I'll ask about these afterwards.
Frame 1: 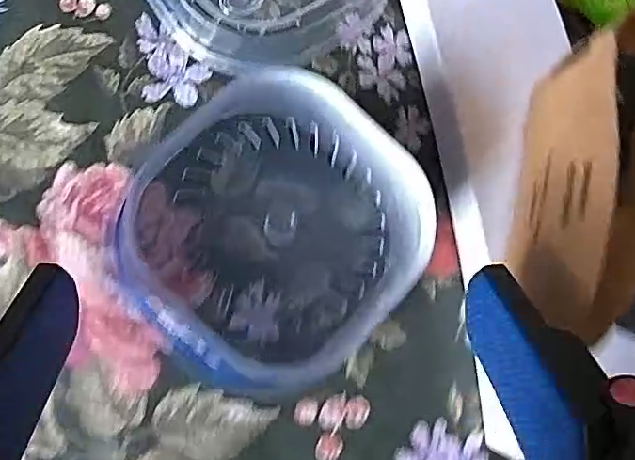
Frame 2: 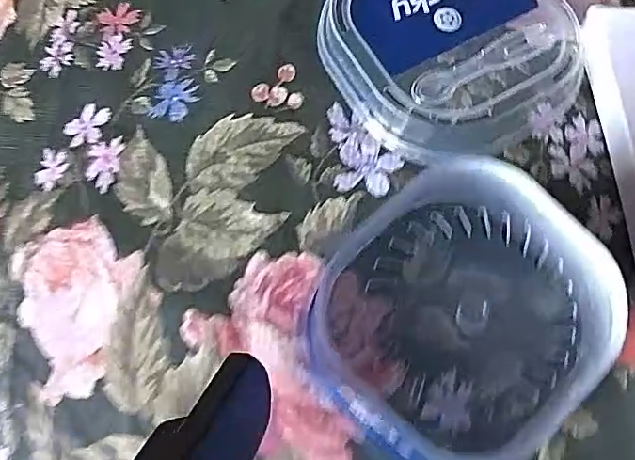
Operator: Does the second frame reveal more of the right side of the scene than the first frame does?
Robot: No.
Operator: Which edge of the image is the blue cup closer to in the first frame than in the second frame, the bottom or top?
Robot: Top.
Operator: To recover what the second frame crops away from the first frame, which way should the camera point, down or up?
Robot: Down.
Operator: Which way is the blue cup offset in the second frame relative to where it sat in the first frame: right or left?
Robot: Right.
